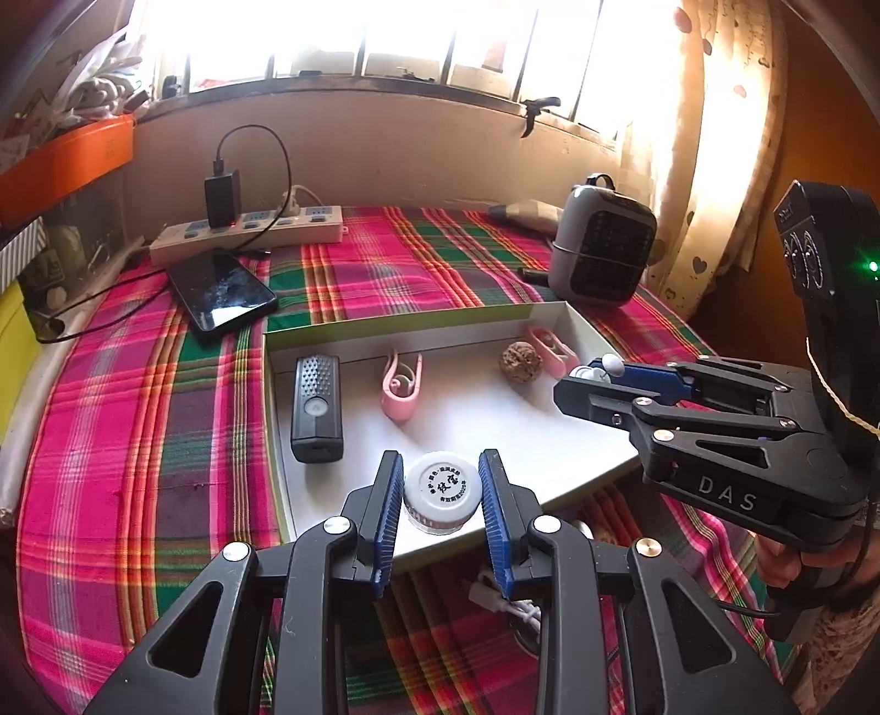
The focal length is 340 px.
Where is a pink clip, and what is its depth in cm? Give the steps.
Position in the image: (401, 385)
Edge pixels: (382, 384), (419, 389)
Span in the image = √((419 − 382)² + (389 − 384)²) = 37 px
True span ≈ 2.2 cm
Distance = focal length × true span ÷ span in the image = 340 × 2.2 ÷ 37 = 20.2 cm
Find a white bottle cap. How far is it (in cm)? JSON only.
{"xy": [441, 485], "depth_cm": 10.9}
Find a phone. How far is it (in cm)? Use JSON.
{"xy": [221, 296], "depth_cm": 24.9}
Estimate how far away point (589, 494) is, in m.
0.179
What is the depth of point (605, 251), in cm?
30.7
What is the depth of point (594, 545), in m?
0.072
